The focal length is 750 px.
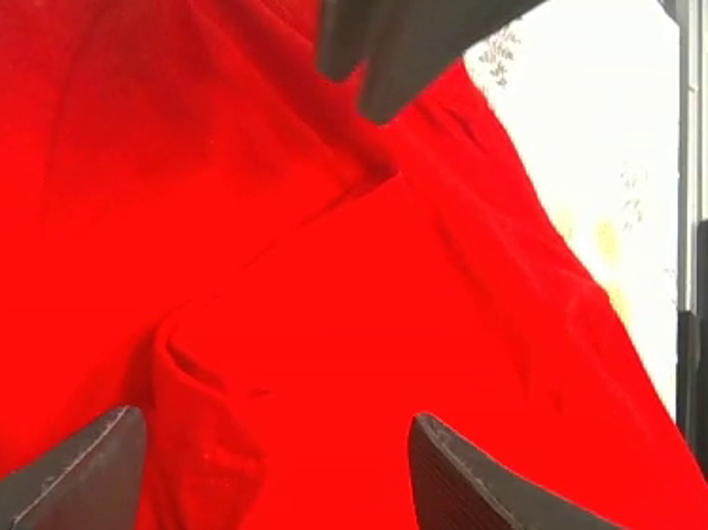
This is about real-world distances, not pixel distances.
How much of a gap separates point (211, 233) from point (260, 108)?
49 millimetres

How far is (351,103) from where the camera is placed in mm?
262

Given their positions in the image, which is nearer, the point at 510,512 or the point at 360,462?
the point at 510,512

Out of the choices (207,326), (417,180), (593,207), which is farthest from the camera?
(593,207)

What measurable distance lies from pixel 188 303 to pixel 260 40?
9.5 centimetres

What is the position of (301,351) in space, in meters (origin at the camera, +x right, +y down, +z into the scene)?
(-0.017, 0.027, 0.234)

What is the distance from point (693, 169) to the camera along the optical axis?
1.594ft

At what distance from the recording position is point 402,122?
0.28 m

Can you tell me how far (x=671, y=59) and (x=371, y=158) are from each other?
0.31m

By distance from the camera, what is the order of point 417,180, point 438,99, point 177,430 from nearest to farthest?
point 177,430
point 417,180
point 438,99

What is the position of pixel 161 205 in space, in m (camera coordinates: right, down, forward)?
(-0.055, -0.017, 0.211)

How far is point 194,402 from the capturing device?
178 mm

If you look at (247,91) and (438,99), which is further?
(438,99)

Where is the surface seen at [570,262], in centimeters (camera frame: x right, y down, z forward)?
(9.4, 0.0, 33.6)

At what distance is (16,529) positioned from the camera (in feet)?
0.26

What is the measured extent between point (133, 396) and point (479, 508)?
12.2cm

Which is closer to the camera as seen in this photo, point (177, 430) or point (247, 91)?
point (177, 430)

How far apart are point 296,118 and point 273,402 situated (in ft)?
0.32

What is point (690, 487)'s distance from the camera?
1.238 feet

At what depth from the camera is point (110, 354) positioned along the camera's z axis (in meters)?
0.19

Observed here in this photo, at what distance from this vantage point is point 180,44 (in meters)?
0.23

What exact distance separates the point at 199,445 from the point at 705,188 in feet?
1.36

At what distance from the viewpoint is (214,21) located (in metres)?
0.24
